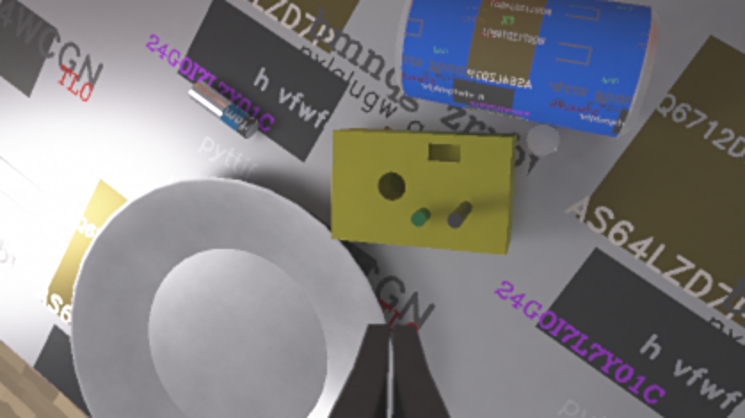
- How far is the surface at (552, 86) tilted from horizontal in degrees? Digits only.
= 26
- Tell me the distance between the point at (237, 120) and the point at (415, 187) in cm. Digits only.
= 13.5
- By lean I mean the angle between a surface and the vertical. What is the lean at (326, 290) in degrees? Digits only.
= 70
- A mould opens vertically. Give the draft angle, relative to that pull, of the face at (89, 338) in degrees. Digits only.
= 67
